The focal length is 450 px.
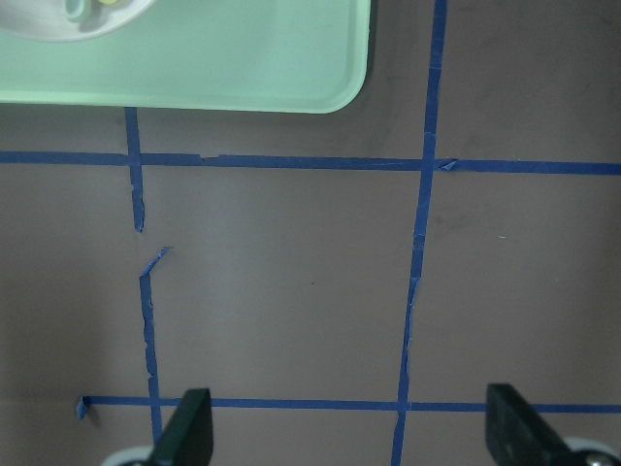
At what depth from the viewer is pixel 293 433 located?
0.46m

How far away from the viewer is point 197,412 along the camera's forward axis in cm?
13.0

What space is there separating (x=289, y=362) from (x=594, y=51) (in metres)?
0.37

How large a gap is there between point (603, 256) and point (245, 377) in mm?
349

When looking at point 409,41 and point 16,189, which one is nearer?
point 409,41

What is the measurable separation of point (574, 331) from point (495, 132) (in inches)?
8.23

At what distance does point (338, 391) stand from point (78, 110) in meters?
0.34

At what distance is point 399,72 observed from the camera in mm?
357

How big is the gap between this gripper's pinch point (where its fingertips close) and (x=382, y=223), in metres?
0.25

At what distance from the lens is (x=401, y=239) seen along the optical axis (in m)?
0.40

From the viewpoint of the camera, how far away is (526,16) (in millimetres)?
345

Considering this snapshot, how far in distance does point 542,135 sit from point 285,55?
22.0 cm

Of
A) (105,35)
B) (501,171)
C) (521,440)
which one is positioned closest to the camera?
(521,440)

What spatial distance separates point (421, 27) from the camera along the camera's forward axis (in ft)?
1.14

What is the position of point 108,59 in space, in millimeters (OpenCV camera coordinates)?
(-159, -137, 351)

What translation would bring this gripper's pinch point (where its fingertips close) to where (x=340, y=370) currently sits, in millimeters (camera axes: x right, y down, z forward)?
(15, 74, 276)

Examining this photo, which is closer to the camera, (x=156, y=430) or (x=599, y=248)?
(x=599, y=248)

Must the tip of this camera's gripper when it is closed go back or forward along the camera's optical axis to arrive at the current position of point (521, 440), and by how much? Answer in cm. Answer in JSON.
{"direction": "back", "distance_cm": 4.0}

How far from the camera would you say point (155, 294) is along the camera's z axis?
16.20 inches

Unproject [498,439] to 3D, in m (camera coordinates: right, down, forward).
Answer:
(0.057, 0.062, 0.136)

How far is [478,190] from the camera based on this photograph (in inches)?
15.18

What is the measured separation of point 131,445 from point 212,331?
0.16 meters

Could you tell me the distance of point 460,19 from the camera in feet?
1.14

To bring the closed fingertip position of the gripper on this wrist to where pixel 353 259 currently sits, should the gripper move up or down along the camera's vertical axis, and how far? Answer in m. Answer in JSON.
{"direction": "up", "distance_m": 0.035}

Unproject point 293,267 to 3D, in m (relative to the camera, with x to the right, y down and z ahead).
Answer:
(-0.016, 0.030, 0.405)

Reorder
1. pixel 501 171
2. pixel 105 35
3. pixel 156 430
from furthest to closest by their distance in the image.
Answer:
pixel 156 430 > pixel 501 171 > pixel 105 35

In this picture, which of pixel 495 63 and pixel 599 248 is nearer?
pixel 495 63
